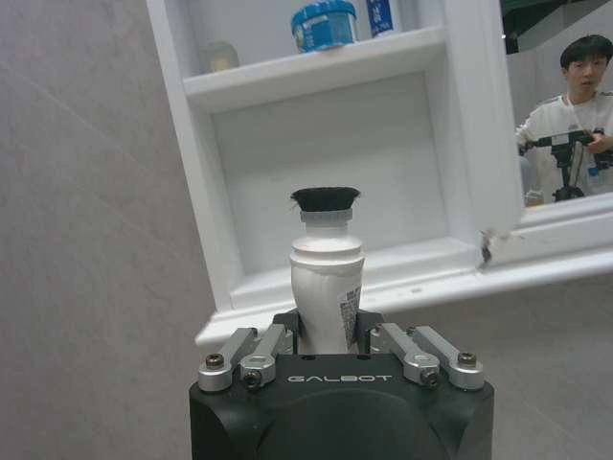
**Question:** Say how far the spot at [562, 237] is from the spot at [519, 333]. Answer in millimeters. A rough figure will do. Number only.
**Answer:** 179

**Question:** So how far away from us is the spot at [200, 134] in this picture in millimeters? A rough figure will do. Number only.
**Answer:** 399

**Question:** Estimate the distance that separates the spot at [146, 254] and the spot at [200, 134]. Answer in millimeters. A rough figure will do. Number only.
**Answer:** 196

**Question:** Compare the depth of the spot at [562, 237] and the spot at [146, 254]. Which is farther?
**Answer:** spot at [146, 254]

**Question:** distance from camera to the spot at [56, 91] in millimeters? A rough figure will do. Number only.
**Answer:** 475

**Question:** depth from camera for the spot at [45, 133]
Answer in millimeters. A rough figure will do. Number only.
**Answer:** 483

